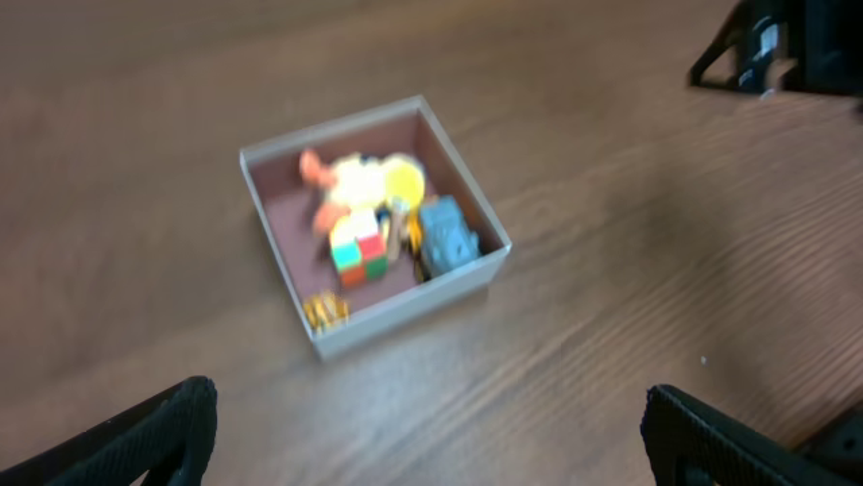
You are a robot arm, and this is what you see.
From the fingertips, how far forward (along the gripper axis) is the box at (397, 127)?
Approx. 413 millimetres.

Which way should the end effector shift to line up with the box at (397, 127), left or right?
Easy: left.

